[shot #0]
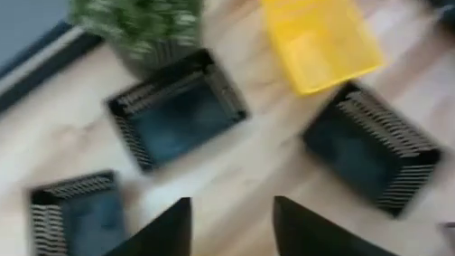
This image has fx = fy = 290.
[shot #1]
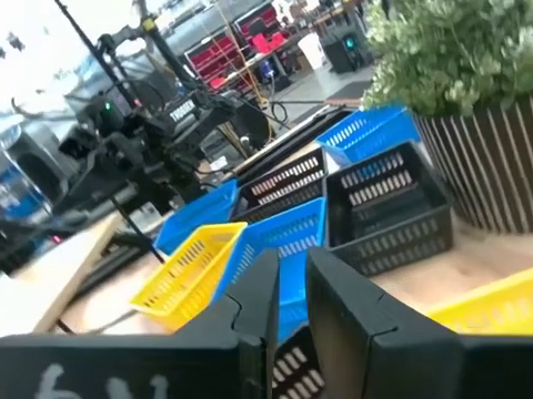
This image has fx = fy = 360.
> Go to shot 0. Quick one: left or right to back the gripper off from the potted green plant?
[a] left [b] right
b
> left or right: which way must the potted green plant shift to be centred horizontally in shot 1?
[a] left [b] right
a
